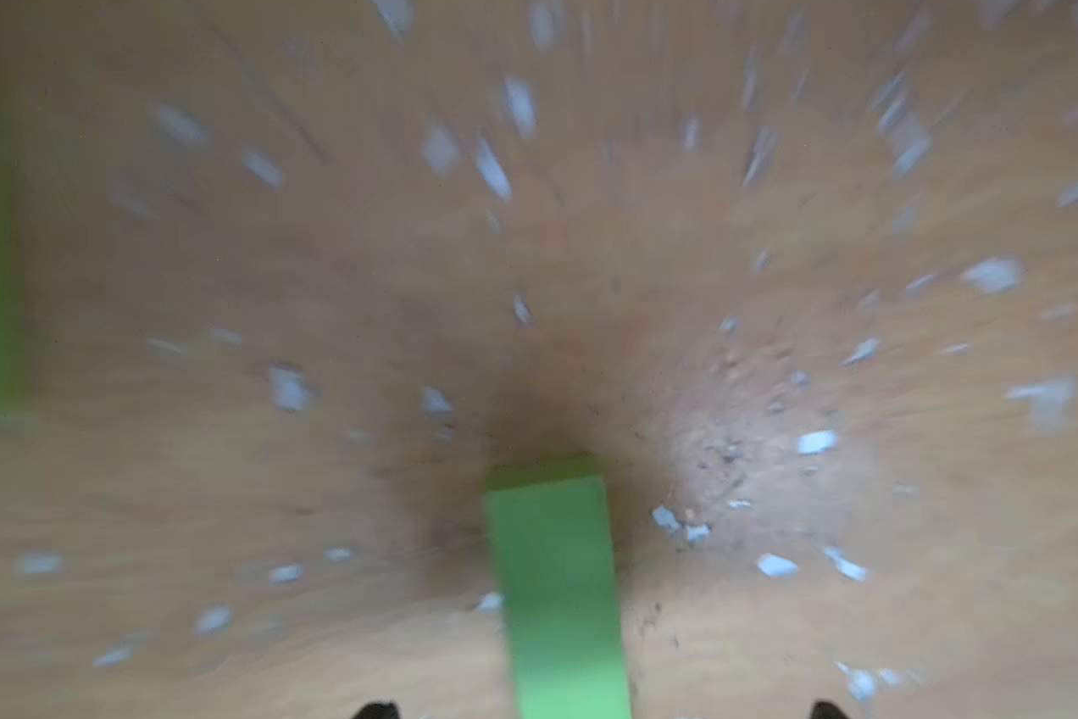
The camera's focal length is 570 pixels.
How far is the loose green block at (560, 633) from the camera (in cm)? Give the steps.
True size ≈ 2.4 cm
Opposite edges: (507, 642), (621, 624)
Size in pixels = √((621 - 507)² + (642 - 624)²) = 115 px
Distance = focal length × true size / size in pixels = 570 × 2.4 / 115 = 11.9 cm
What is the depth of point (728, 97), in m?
0.105
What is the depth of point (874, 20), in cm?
10.3
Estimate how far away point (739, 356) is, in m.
0.118
